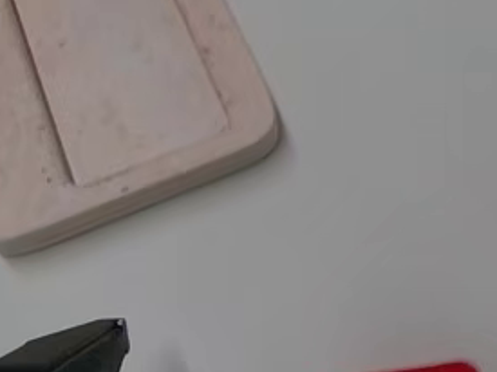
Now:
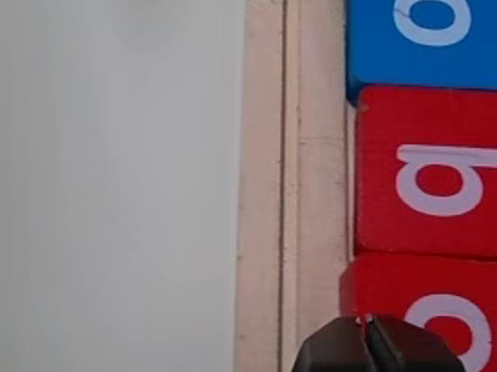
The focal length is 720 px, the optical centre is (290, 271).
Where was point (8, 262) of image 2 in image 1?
out of view
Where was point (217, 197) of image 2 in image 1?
out of view
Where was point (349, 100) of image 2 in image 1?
out of view
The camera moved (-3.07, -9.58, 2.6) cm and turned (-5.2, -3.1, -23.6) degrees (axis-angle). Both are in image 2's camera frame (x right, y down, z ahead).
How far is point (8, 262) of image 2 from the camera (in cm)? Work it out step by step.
In image 1: out of view, so can't triangulate
Depth ≈ 13.4 cm
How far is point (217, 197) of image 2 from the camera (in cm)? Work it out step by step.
In image 1: out of view, so can't triangulate
Depth ≈ 13.7 cm
